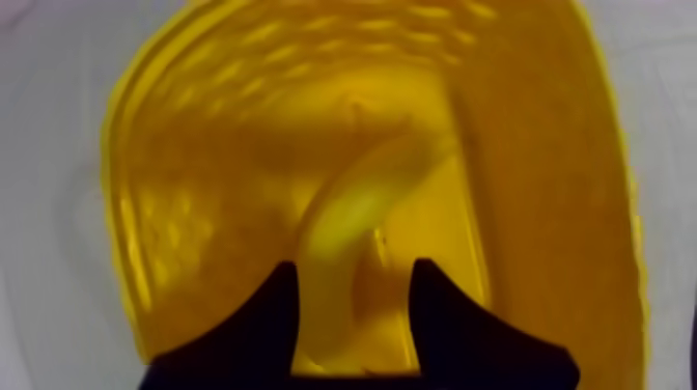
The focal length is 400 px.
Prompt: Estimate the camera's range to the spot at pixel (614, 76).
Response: Somewhere near 211 millimeters.

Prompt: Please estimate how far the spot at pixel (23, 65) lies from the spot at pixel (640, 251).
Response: 537 millimeters

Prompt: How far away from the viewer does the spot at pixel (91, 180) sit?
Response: I'd say 265 millimeters.

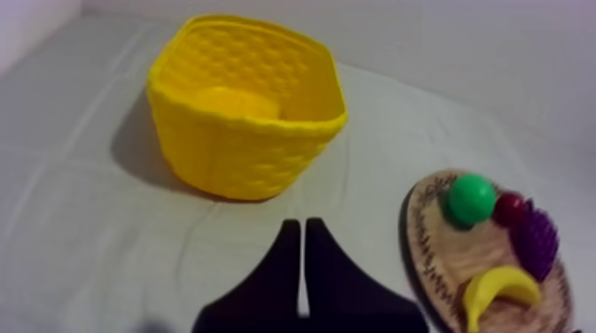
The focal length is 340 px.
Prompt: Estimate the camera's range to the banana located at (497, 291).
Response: Somewhere near 331 millimeters.

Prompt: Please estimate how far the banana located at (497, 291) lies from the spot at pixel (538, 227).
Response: 170 millimeters

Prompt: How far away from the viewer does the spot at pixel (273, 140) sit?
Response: I'd say 277 millimeters.

